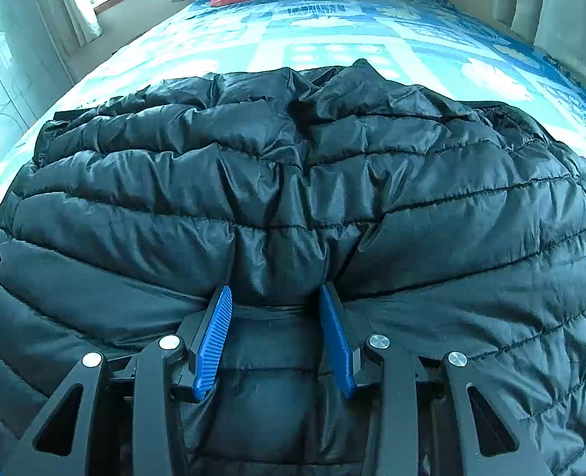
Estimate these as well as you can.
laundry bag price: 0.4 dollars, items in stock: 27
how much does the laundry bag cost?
0.4 dollars
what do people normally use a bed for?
it's normally used for sleeping or resting on.
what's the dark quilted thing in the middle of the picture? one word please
jacket
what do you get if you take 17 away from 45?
taking 17 away from 45 leaves 28.
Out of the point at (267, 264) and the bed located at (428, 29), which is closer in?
point at (267, 264)
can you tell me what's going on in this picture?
a robot gripper with blue fingertips is at a dark, shiny quilted garment lying on a blue and white patterned cover.
